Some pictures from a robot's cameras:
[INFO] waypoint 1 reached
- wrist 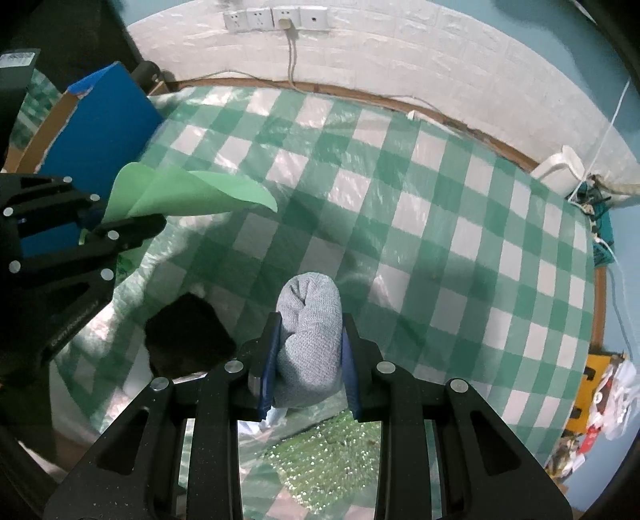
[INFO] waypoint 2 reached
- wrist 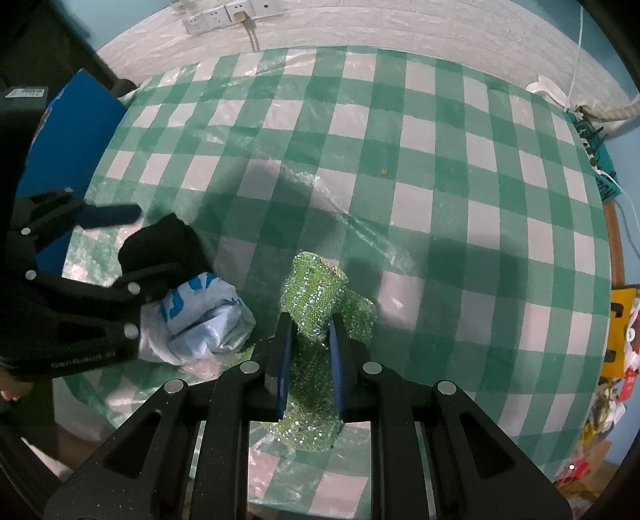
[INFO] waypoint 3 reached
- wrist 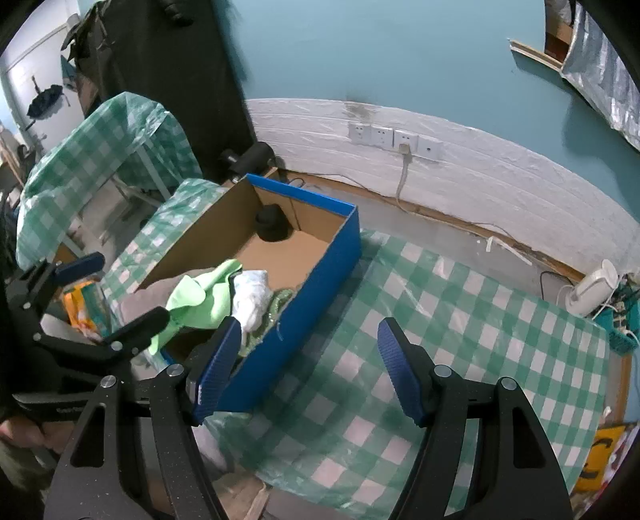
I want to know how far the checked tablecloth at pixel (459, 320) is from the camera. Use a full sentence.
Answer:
The distance from the camera to the checked tablecloth at pixel (459, 320) is 12.4 in.
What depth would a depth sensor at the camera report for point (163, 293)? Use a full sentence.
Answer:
Point (163, 293) appears at a camera distance of 11.8 in.
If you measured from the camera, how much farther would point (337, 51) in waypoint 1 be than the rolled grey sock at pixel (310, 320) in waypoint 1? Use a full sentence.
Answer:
Taking the rolled grey sock at pixel (310, 320) in waypoint 1 as the reference, point (337, 51) in waypoint 1 is farther away by 17.0 in.
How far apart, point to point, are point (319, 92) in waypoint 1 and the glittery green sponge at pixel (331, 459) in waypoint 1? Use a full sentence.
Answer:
In the real scene, point (319, 92) in waypoint 1 and the glittery green sponge at pixel (331, 459) in waypoint 1 are separated by 36.0 in, point to point.
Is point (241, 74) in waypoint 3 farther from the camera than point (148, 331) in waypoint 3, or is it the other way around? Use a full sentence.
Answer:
Of the two, point (241, 74) in waypoint 3 and point (148, 331) in waypoint 3, the farther is point (241, 74) in waypoint 3.
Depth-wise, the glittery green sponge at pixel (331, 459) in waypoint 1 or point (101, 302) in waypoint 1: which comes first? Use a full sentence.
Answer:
In the depth comparison of the glittery green sponge at pixel (331, 459) in waypoint 1 and point (101, 302) in waypoint 1, the closer one is point (101, 302) in waypoint 1.
